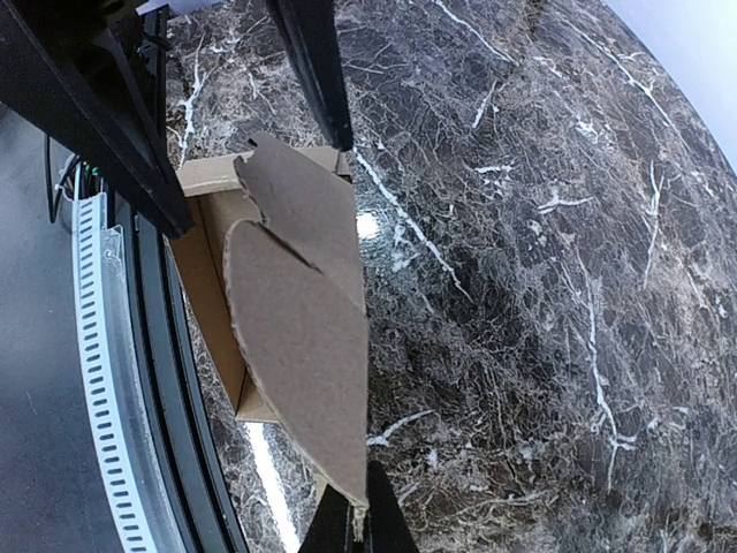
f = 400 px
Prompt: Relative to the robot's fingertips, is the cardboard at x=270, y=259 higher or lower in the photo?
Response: higher

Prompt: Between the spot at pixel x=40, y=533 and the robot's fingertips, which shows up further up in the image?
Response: the robot's fingertips

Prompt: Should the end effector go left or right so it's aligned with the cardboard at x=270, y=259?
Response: left

